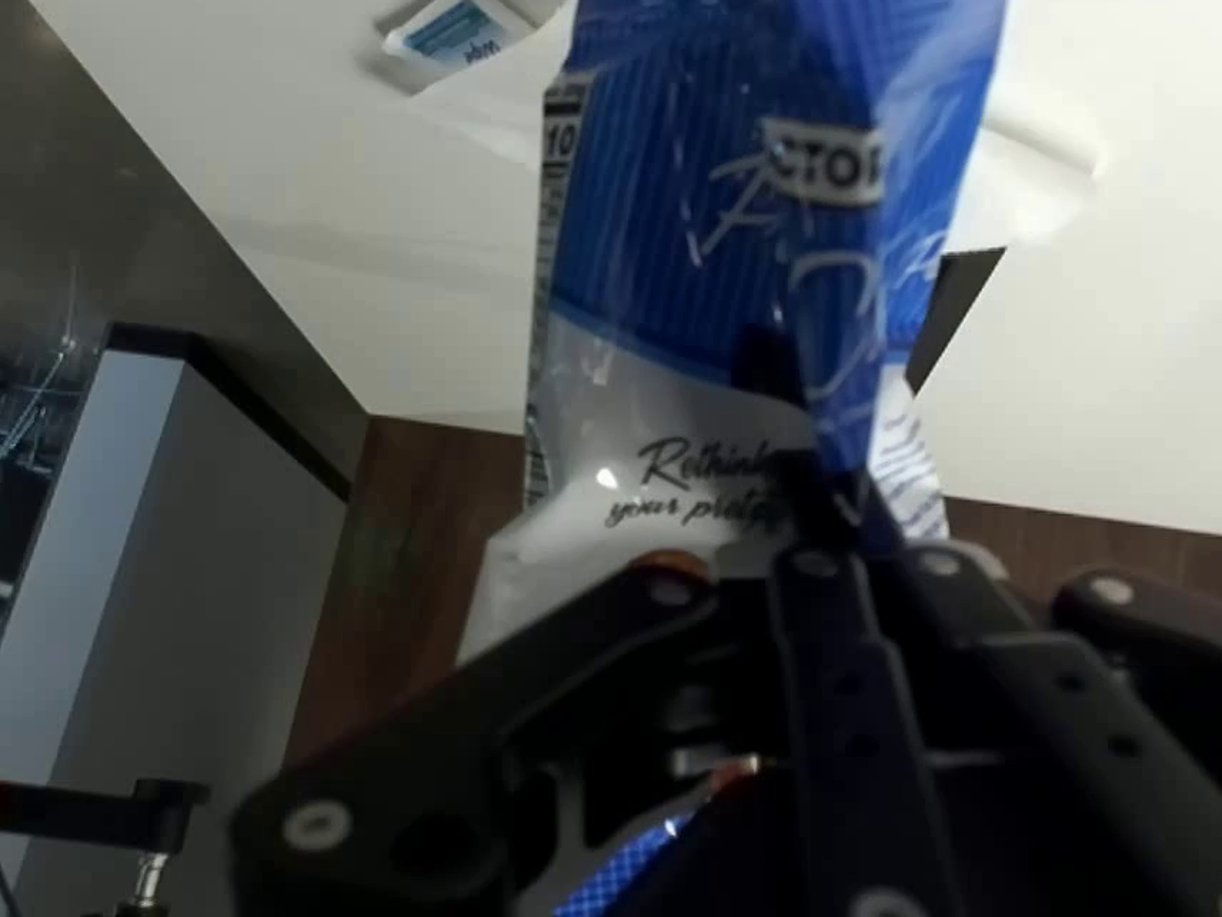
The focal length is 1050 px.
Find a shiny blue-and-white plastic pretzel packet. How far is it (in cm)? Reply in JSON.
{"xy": [765, 97], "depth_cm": 13.0}
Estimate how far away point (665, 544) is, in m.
0.153
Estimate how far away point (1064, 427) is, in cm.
65.6
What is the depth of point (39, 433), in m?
4.131
